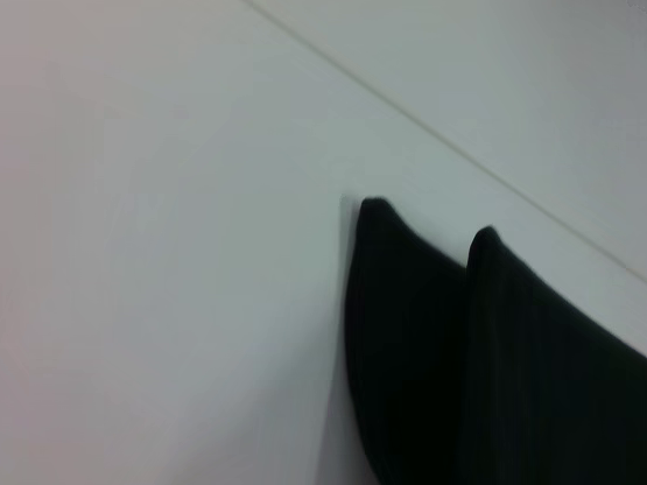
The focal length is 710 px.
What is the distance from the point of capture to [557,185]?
46.4 centimetres

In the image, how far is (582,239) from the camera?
0.446 meters

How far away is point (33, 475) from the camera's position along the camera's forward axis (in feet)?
0.590

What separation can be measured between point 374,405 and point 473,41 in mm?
320

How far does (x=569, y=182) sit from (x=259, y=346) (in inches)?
12.13

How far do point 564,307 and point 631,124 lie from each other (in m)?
0.313

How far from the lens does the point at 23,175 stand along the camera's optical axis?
0.733 ft

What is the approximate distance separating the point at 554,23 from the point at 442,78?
0.247m

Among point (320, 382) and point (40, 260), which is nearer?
point (40, 260)

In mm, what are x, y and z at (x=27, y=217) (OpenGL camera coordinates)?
(-90, 8, -217)

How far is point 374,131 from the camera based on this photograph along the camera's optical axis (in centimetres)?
36.4

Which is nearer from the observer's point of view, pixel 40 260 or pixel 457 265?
pixel 40 260

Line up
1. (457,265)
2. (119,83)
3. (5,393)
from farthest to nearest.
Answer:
1. (457,265)
2. (119,83)
3. (5,393)

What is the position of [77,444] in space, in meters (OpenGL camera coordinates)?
(-0.066, -0.054, -0.191)

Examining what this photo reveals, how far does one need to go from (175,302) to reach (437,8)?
337 mm

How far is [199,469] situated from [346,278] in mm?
110

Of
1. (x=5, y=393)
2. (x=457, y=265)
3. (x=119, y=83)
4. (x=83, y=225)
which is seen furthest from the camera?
(x=457, y=265)

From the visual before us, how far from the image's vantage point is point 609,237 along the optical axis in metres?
0.474

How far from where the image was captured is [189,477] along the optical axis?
0.207 meters

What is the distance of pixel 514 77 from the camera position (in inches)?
20.16

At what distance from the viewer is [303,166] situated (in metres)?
0.313

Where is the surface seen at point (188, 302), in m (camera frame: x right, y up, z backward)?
(-0.045, -0.020, -0.238)

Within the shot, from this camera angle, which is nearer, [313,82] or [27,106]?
[27,106]
